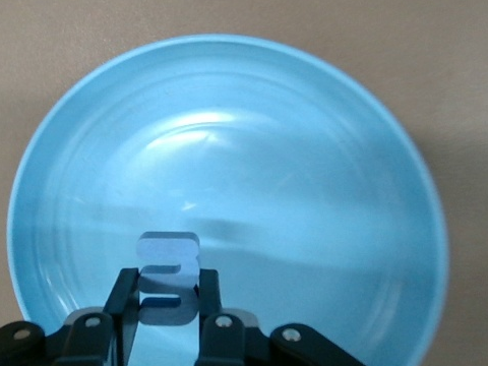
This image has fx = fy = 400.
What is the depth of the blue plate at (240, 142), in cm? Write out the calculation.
Actual size ≈ 18.9 cm
Opposite edges: (19, 166), (445, 229)
Size in pixels = sqrt((445 - 19)^2 + (229 - 166)^2) = 431 px
Distance from the camera = focal length * actual size / size in pixels = 400 * 18.9 / 431 = 17.5 cm
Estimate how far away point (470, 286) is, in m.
0.186
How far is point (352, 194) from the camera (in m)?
0.183
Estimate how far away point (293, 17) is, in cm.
18.7
